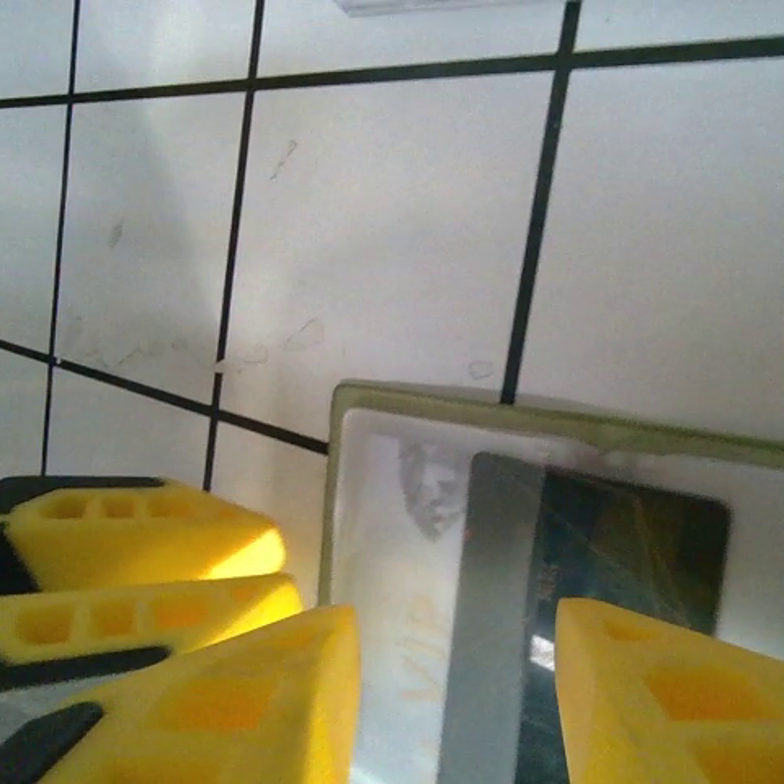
Input: Distance the end effector must still advance to come level with the dark card @ column 621, row 556?
Output: About 33 mm, forward only.
Input: lateral offset of the dark card @ column 621, row 556 from the end effector's fingertips.
Output: Maybe 34 mm to the right.
